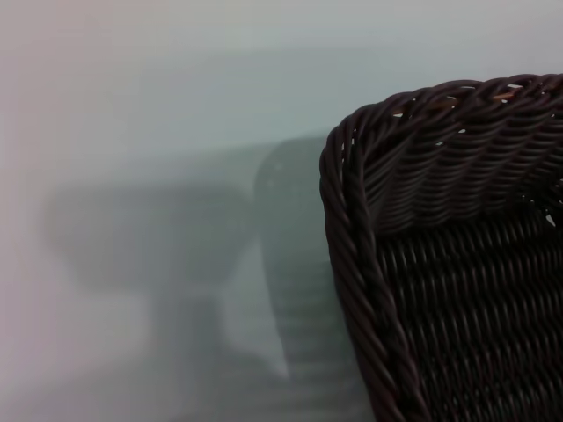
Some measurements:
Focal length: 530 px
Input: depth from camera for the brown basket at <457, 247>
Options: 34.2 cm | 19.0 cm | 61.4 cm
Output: 34.2 cm
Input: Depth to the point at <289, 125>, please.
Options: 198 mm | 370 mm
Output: 370 mm
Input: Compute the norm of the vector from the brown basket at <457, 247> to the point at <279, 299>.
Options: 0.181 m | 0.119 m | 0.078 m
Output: 0.119 m
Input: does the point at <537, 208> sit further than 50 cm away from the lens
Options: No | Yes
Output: No
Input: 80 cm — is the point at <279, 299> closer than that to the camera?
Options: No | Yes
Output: Yes
